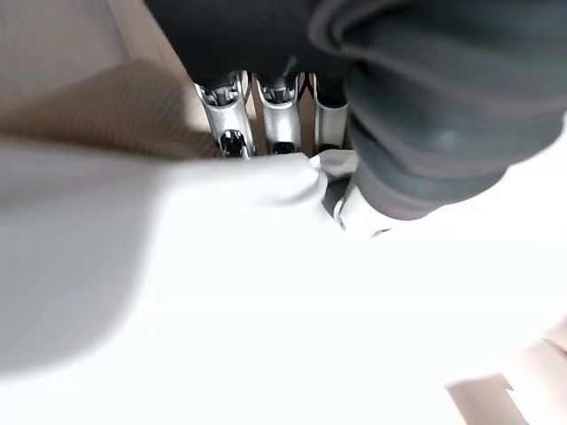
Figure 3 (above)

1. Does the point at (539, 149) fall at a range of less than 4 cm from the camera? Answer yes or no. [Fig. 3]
No
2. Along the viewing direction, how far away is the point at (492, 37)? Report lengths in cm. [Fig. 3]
5.0 cm
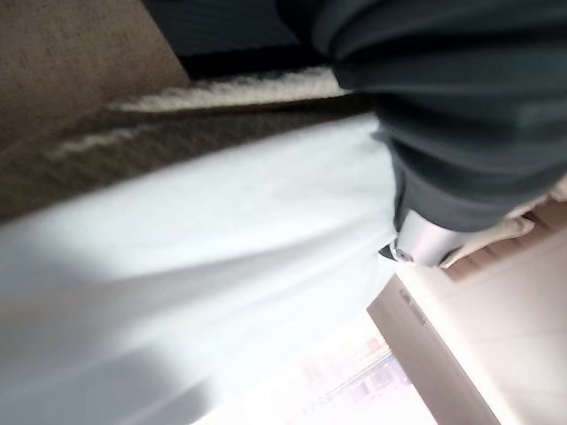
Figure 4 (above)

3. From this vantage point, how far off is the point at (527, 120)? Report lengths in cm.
12.5 cm
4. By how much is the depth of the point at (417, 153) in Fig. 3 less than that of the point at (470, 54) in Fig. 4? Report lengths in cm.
3.0 cm
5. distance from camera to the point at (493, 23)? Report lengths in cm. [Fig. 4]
10.2 cm
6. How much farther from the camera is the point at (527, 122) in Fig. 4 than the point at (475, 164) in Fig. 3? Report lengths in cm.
4.3 cm
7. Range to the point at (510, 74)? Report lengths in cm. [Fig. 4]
11.2 cm
